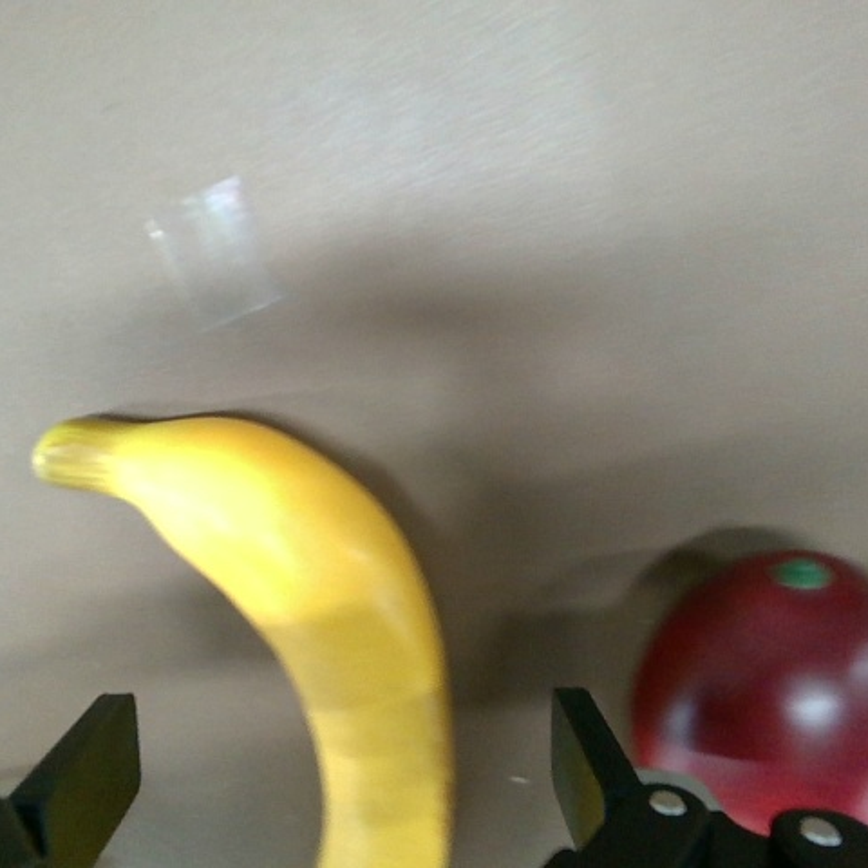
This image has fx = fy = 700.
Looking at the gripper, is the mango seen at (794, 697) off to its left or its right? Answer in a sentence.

That's right.

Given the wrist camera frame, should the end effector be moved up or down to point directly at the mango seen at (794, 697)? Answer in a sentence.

The gripper should go up.

